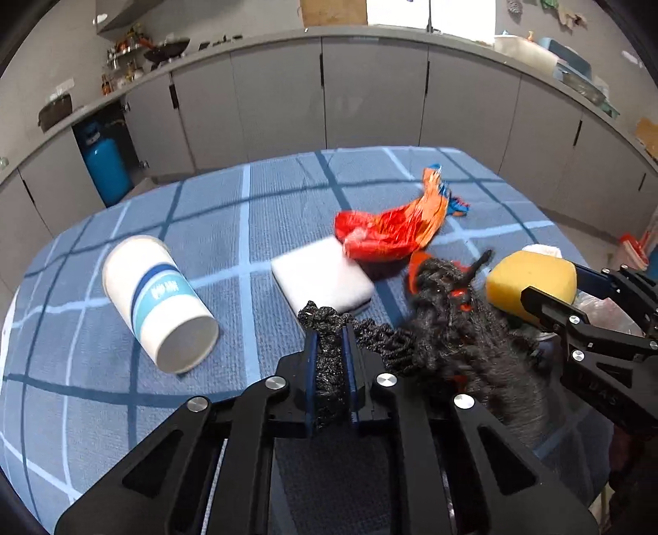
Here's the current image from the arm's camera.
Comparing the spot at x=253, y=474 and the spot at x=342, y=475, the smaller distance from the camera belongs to the spot at x=253, y=474.
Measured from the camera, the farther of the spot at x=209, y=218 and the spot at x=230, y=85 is the spot at x=230, y=85.
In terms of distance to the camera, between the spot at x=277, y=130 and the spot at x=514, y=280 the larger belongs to the spot at x=277, y=130.
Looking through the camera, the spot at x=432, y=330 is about 98 mm away.
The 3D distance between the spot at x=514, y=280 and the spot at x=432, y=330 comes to 108 mm.
